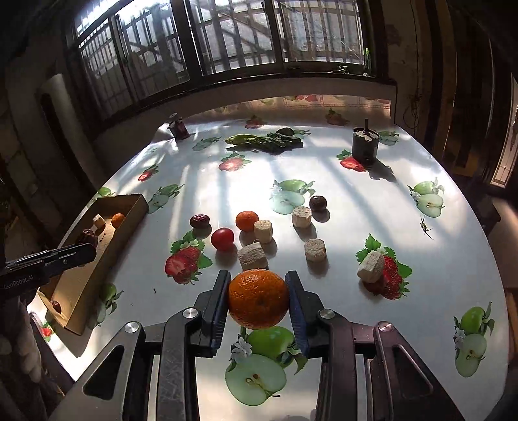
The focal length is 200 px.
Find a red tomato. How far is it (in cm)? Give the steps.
Position in the image: (222, 239)
Edges: (210, 239), (233, 239)
Span in pixels = 233 - 210 = 23 px
Physical span ≈ 3.0 cm
Distance = focal length · physical span / span in pixels = 200 · 3.0 / 23 = 26.1 cm
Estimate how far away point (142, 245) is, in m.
0.302
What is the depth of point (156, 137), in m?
0.664
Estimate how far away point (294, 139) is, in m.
0.435
